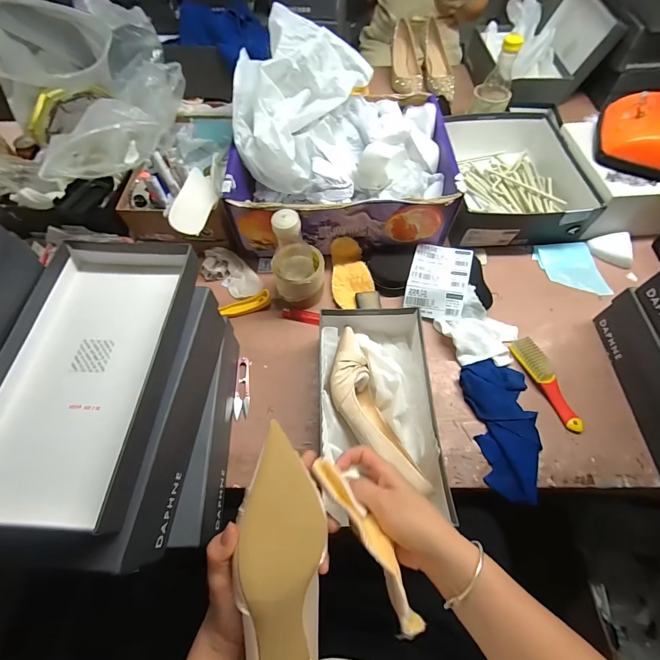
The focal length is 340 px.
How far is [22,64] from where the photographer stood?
0.545 m

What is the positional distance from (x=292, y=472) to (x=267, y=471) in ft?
0.074

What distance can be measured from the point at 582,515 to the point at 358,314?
2.107ft

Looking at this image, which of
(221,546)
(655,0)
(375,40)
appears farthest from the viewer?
(375,40)

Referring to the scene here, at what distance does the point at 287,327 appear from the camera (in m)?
0.614

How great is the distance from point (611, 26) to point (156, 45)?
100.5 centimetres

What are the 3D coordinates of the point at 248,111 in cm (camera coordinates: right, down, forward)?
(-14.2, -38.2, 59.1)

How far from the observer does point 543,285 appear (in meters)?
0.630

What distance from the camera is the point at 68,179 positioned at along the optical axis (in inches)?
23.60

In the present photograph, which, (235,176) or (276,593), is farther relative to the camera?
(235,176)

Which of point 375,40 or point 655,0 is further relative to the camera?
point 375,40

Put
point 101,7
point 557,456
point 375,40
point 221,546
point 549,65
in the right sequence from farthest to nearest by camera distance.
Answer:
point 375,40 → point 549,65 → point 101,7 → point 557,456 → point 221,546

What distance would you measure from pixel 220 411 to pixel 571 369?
56.0 cm

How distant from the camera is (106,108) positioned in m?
0.581

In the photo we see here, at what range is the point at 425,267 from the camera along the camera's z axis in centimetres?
62.3

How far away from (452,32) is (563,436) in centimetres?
133.9

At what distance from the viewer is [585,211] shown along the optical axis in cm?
60.5

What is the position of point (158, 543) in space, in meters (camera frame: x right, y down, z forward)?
(-0.179, 0.222, 0.355)

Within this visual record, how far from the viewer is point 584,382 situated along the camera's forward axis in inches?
21.59

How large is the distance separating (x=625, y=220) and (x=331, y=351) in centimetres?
61.9

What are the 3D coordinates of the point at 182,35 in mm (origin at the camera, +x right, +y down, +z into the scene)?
(-328, -656, 754)

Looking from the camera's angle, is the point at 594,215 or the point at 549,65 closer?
the point at 594,215

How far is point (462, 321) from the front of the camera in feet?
1.900
